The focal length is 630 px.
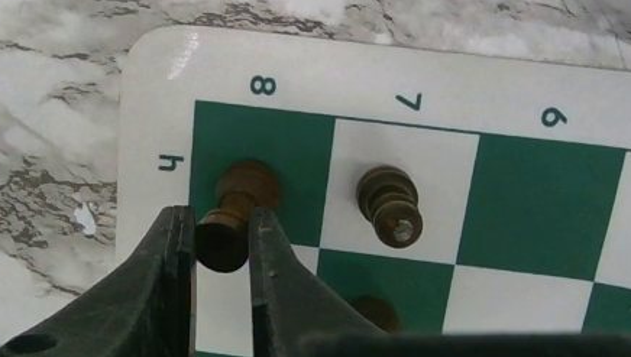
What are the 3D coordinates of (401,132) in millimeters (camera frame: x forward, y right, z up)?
(166, 22, 12)

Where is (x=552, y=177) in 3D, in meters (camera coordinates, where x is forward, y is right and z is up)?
(0.171, 0.061, 0.001)

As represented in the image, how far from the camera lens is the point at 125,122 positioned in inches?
6.48

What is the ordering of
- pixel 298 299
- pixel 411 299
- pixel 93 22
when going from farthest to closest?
pixel 411 299
pixel 93 22
pixel 298 299

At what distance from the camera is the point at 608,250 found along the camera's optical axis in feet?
0.58

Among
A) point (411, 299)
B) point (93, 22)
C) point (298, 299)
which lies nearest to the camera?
point (298, 299)

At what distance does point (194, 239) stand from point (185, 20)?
2.34 inches

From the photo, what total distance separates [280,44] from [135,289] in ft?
0.28

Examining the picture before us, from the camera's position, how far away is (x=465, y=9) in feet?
0.52

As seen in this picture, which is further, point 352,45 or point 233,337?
point 233,337

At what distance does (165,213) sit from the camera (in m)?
0.13

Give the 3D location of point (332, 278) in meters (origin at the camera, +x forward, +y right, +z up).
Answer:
(0.179, 0.004, -0.028)

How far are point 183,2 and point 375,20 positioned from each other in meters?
0.05

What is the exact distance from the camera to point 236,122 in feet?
0.54

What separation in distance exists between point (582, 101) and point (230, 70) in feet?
0.29

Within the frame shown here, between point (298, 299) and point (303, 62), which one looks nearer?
point (298, 299)

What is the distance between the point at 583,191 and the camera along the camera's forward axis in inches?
6.77

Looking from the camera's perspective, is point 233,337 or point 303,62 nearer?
point 303,62

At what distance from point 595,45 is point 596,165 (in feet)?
0.10

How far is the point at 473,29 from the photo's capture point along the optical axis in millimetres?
160

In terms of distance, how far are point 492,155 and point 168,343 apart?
4.33 inches

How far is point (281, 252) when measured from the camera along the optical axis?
0.11 metres

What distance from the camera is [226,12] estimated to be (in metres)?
0.16
